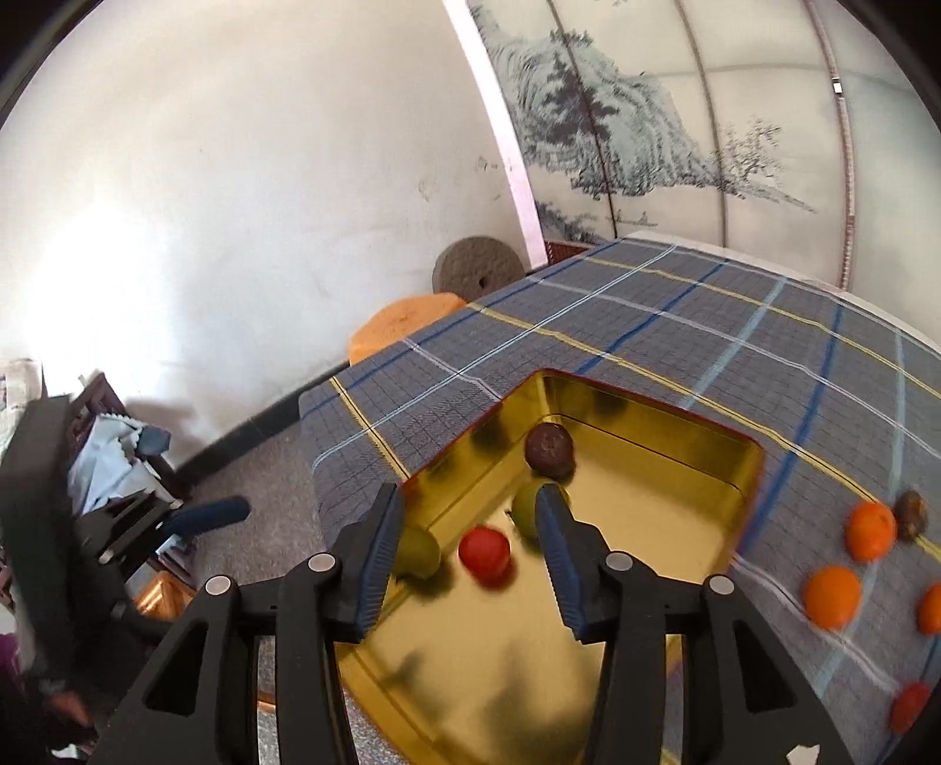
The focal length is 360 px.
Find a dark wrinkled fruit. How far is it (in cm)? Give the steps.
Location: (550, 450)
Edge pixels: (524, 451), (573, 451)
Size in the image = 573 - 524 = 49 px
True size ≈ 3.3 cm
Distance from the camera = focal length × true size / size in the image = 360 × 3.3 / 49 = 24.2 cm
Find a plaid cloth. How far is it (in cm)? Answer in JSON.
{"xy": [750, 381], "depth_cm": 25.0}
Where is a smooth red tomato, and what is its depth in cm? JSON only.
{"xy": [485, 548], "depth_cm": 18.4}
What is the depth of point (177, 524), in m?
0.146
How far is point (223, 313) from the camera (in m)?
1.262
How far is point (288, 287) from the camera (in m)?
1.360
